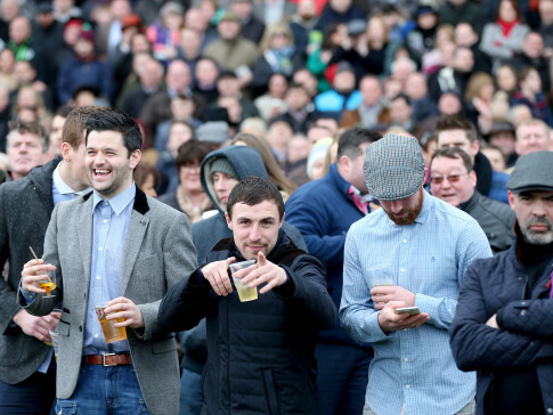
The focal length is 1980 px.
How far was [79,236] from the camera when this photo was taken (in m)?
10.1

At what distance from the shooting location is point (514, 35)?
3001cm

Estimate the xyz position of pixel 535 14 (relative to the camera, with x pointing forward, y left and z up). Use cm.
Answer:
(3150, -412, 308)

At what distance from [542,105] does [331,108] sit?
287 centimetres

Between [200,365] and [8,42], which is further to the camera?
[8,42]

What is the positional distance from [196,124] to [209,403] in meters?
15.8

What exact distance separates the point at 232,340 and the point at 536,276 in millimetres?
1542

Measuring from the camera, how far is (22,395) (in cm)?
1093

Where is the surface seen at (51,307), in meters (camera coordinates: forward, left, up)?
(10.04, 1.14, -0.51)

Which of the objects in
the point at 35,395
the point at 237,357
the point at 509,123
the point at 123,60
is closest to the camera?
the point at 237,357

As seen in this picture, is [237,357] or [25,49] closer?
[237,357]

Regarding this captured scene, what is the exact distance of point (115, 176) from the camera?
992cm

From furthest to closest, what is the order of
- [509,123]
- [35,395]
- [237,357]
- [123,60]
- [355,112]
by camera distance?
[123,60]
[355,112]
[509,123]
[35,395]
[237,357]

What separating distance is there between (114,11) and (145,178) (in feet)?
55.0

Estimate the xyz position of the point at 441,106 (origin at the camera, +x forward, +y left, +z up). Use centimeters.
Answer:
(2504, -209, 128)

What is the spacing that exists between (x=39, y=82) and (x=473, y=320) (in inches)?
899

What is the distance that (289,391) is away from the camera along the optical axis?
9094 millimetres

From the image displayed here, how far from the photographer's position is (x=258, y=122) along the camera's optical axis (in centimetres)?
2423

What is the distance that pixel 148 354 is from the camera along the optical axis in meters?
9.85

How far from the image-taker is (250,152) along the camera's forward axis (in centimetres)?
1242

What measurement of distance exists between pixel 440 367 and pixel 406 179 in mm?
946

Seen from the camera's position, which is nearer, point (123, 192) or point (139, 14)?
point (123, 192)

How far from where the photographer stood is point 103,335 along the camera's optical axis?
32.2 ft
